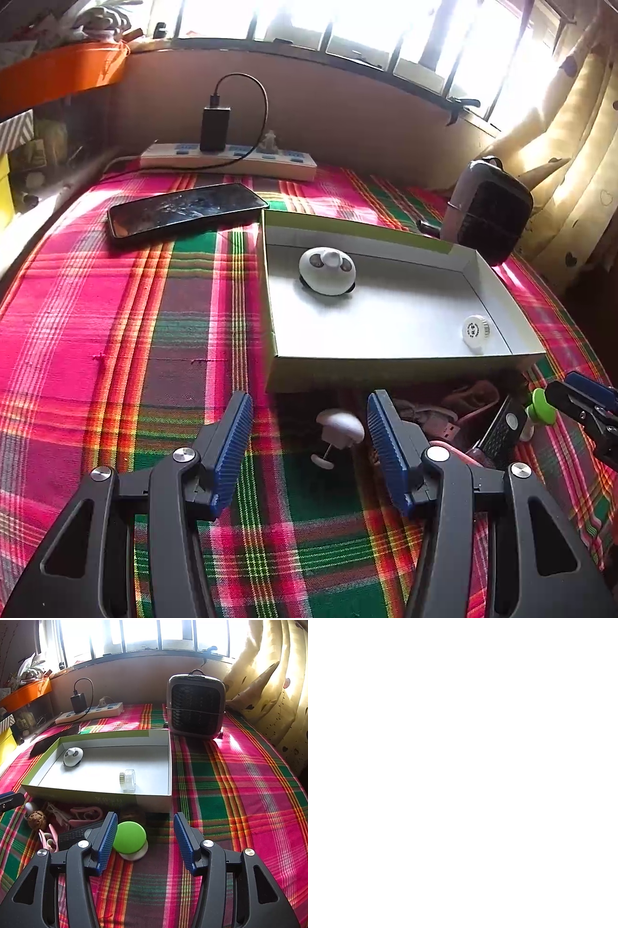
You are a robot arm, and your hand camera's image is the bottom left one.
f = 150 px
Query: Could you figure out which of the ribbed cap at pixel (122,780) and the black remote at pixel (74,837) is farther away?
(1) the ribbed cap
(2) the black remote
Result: (1) the ribbed cap
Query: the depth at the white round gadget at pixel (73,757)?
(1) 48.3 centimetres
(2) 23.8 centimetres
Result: (2) 23.8 centimetres
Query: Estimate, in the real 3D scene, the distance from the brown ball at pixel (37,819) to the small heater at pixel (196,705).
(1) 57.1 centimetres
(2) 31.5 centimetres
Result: (2) 31.5 centimetres
